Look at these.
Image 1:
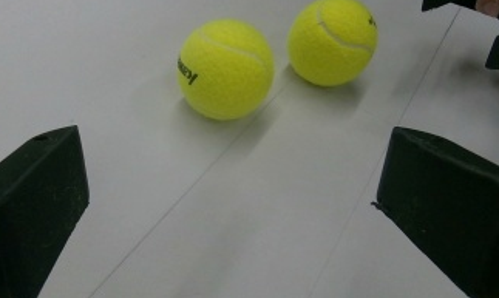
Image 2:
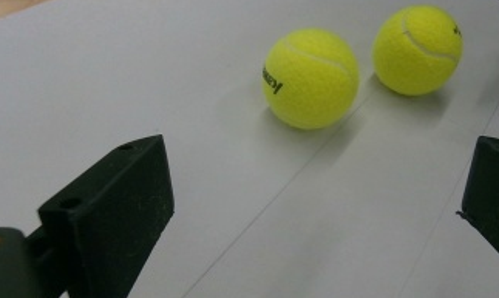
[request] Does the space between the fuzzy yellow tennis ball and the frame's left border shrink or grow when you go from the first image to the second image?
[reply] Grow
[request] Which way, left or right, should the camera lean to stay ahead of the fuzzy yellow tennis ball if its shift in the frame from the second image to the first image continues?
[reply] Left
